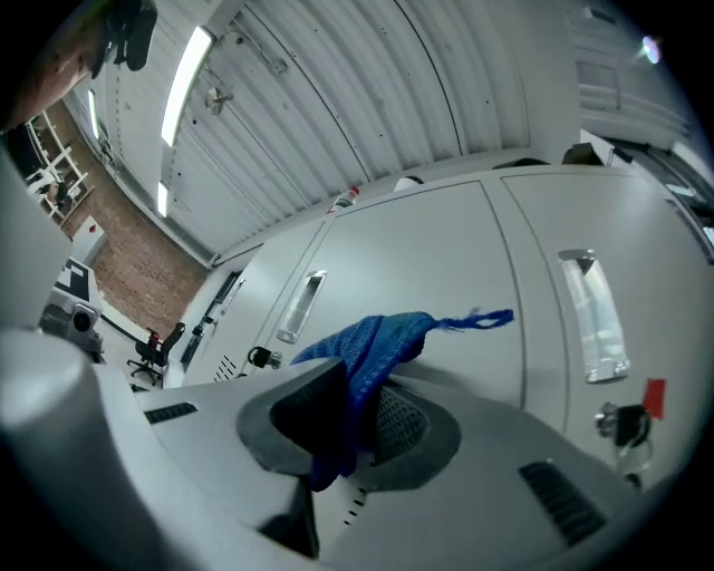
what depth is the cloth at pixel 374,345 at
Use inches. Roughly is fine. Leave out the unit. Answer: 4
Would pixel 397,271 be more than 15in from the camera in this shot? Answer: nope
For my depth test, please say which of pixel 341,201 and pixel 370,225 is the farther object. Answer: pixel 341,201
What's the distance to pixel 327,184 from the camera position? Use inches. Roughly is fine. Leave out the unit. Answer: 55
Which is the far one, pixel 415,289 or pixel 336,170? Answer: pixel 336,170
